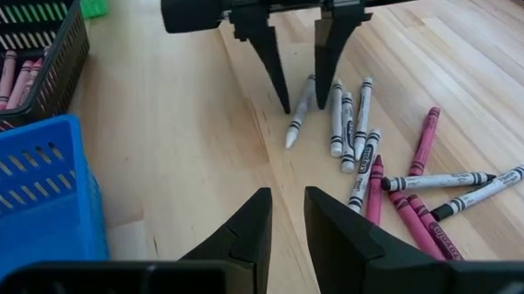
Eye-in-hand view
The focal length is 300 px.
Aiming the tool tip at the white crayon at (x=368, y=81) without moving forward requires 8.6 cm right and 1.5 cm up.
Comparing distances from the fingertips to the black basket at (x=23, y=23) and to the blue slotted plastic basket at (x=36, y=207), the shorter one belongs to the blue slotted plastic basket.
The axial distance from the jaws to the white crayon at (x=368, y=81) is 18.1 cm.
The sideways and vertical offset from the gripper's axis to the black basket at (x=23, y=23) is 23.4 cm left and 6.6 cm up.
